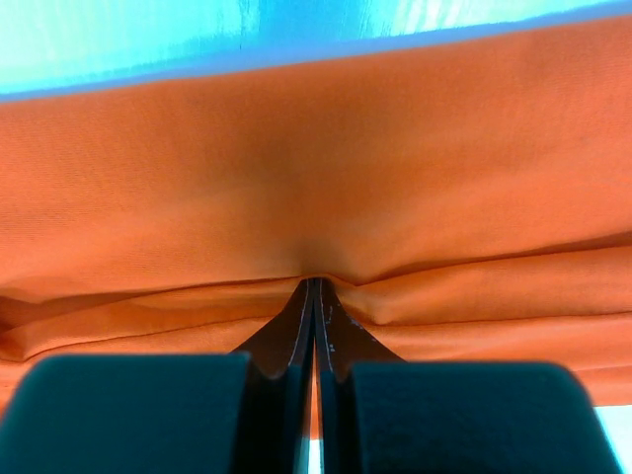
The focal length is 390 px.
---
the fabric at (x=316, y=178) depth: 12.1 centimeters
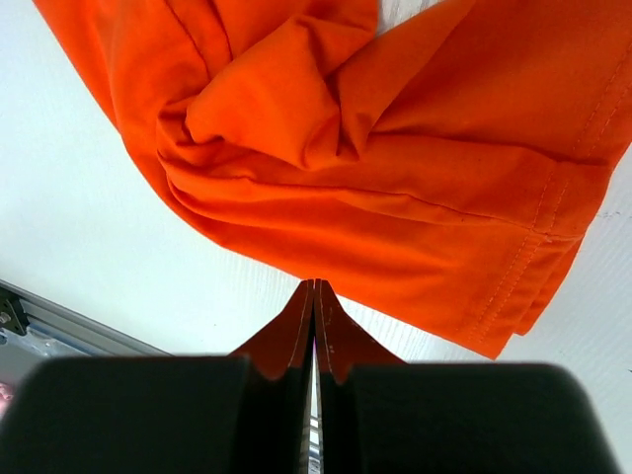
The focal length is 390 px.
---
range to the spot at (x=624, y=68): 14.4 centimeters
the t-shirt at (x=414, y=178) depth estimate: 19.0 centimeters
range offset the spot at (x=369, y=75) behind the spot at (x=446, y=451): 14.4 centimeters
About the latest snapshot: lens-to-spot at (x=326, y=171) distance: 20.3 centimeters
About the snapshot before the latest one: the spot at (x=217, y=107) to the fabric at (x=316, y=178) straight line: 3.6 centimeters
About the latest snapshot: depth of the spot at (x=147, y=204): 29.5 centimeters
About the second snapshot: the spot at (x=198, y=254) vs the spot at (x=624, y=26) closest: the spot at (x=624, y=26)
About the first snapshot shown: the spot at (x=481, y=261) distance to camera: 14.9 centimeters
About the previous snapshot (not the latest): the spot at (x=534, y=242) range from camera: 14.2 centimeters
